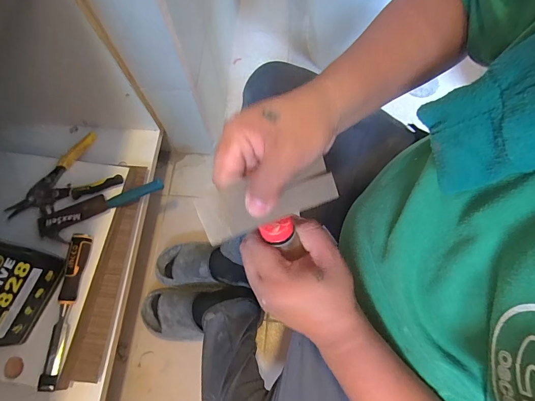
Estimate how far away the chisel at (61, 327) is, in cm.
58.1
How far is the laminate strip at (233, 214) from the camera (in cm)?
25.2
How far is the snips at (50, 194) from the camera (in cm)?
67.5
